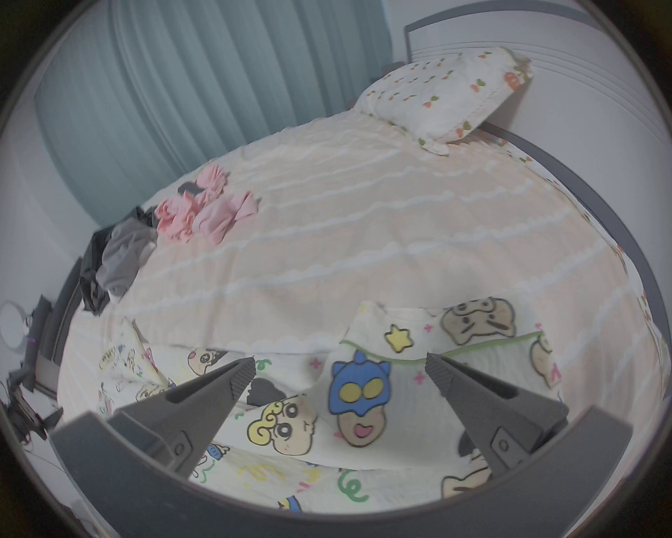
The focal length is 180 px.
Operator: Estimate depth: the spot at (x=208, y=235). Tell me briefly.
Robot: From where the picture was taken, the spot at (x=208, y=235) is about 0.265 meters away.
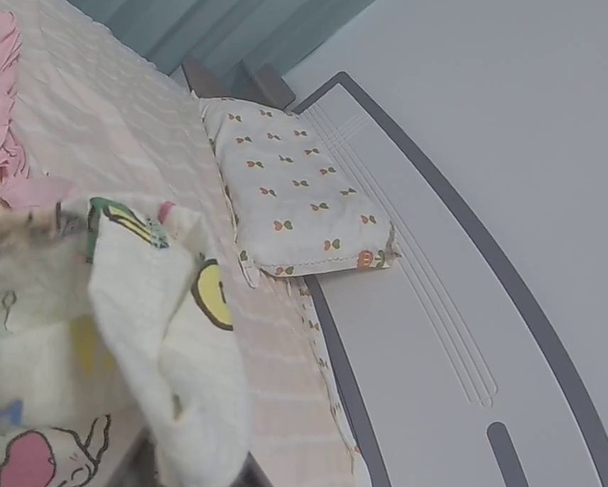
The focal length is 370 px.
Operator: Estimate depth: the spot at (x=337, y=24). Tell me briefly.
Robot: From where the picture was taken, the spot at (x=337, y=24) is about 1.503 meters away.
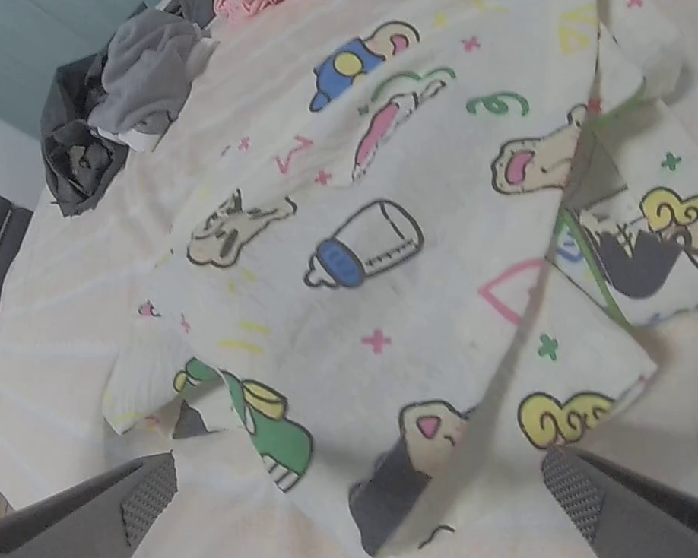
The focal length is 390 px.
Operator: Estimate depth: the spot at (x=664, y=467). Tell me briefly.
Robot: From where the picture was taken, the spot at (x=664, y=467) is about 0.094 meters away.
